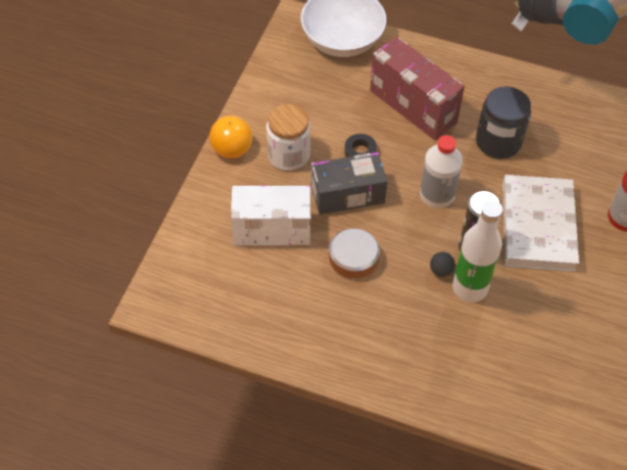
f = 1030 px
**From where the camera is, is the box at x=349, y=183 the more distant one compared to the bowl at x=343, y=25?
a. Yes
b. No**
b

**From where the camera is, is the point at x=409, y=14 the more distant one compared to the point at x=377, y=172?
a. No
b. Yes**
b

**From where the camera is, is the can at x=354, y=253 the more distant one compared to the point at x=161, y=398?
a. Yes
b. No**
b

**From where the camera is, is the point at x=13, y=239 the more distant one compared to the point at x=131, y=311?
a. No
b. Yes**
b

